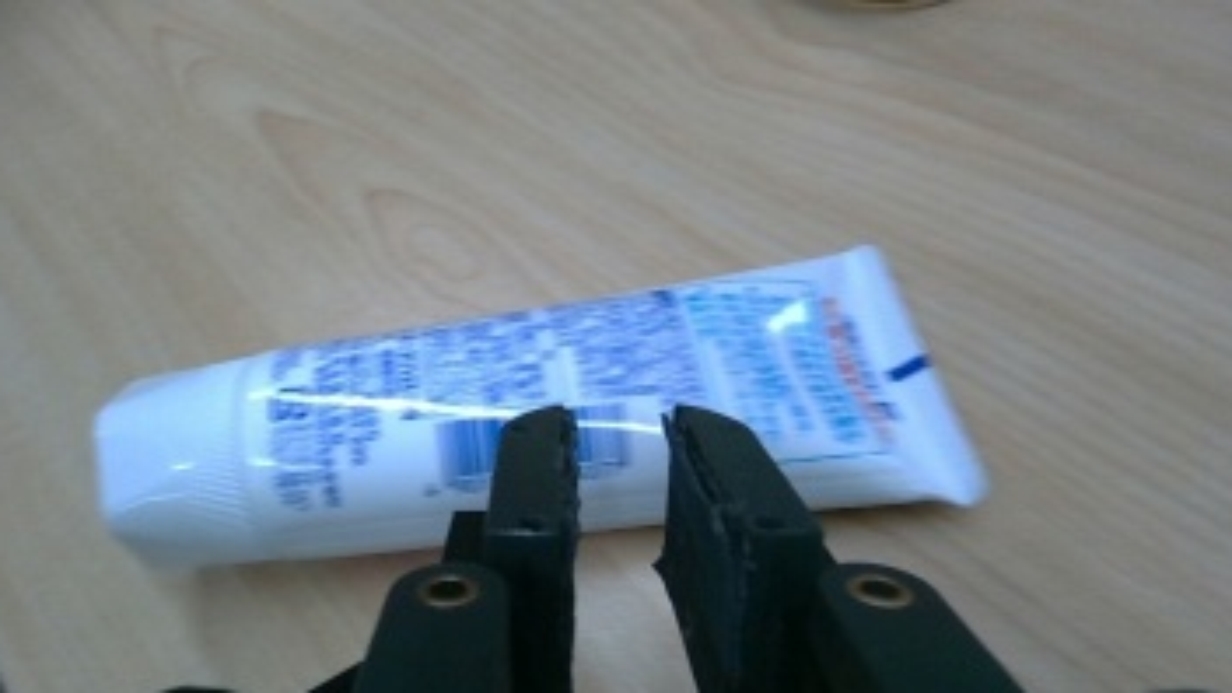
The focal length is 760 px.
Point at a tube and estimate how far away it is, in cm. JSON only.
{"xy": [614, 369], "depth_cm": 13.6}
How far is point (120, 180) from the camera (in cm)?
22.4
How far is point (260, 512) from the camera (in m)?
0.134
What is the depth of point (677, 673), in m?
0.134
